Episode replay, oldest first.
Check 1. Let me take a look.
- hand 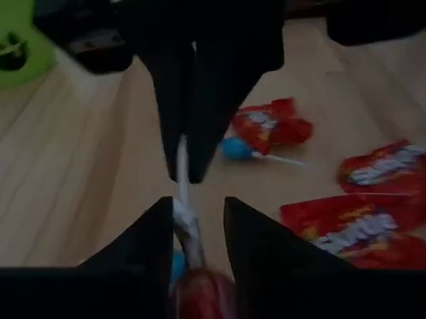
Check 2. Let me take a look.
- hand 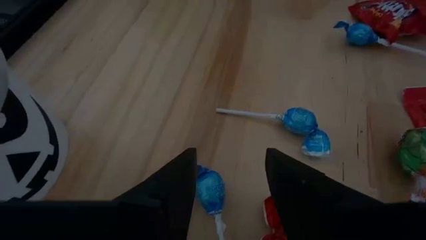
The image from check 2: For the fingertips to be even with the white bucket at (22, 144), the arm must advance 26 mm.
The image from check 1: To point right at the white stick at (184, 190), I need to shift 7 mm to the left and 7 mm up.
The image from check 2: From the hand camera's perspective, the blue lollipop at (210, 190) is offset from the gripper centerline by 33 mm down.
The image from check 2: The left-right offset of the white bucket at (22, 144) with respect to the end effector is 133 mm to the left.
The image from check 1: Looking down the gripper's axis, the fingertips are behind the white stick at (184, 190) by 6 mm.
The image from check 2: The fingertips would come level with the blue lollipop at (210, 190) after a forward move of 18 mm.
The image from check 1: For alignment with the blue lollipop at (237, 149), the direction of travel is right.
